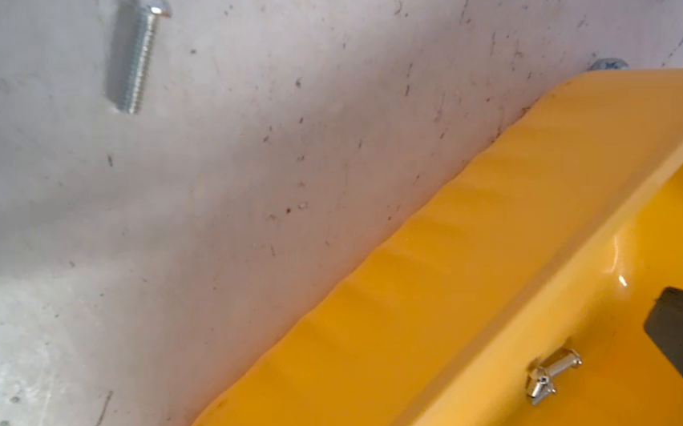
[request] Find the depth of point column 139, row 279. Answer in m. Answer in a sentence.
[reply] The distance from the camera to point column 139, row 279 is 0.133 meters.
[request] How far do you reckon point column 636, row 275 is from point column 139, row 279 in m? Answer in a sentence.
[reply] Measured in 3D, the distance from point column 636, row 275 to point column 139, row 279 is 0.232 meters.
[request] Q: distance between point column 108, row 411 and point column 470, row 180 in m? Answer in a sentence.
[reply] Point column 108, row 411 and point column 470, row 180 are 0.127 meters apart.
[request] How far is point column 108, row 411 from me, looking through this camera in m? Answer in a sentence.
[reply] The z-distance from the camera to point column 108, row 411 is 0.136 meters.
